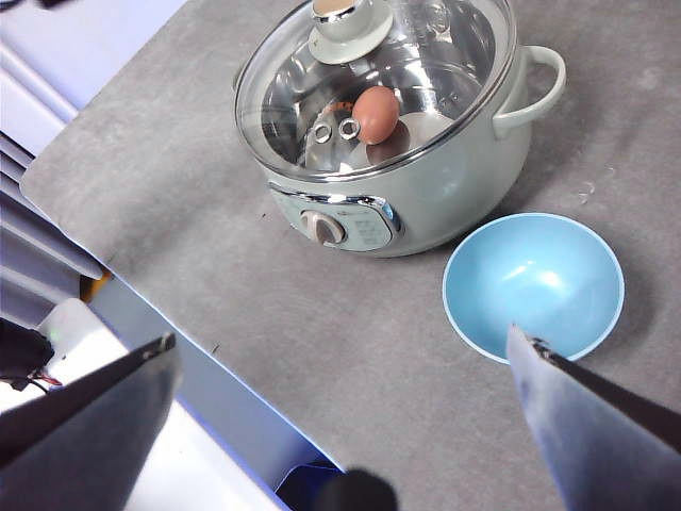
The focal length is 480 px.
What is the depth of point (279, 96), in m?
0.443
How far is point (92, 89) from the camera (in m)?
1.373
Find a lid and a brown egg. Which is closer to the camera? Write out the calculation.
Lid: pixel (355, 85), depth ≈ 47.8 cm
Brown egg: pixel (377, 105), depth ≈ 43.4 cm
Comparison: 43.4 < 47.8
Closer: brown egg
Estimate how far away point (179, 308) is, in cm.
51.8
